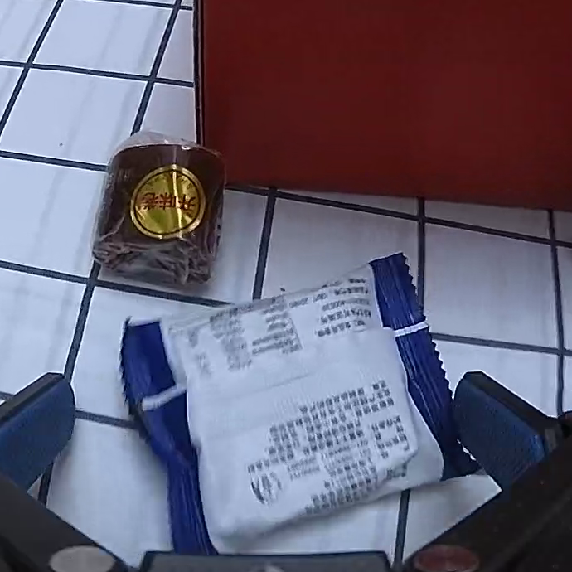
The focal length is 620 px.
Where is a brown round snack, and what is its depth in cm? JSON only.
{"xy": [158, 220], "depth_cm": 15.5}
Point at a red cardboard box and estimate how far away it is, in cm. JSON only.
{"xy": [385, 44], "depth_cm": 12.8}
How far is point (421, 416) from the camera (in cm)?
14.5
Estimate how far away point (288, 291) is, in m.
0.18
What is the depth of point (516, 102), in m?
0.14
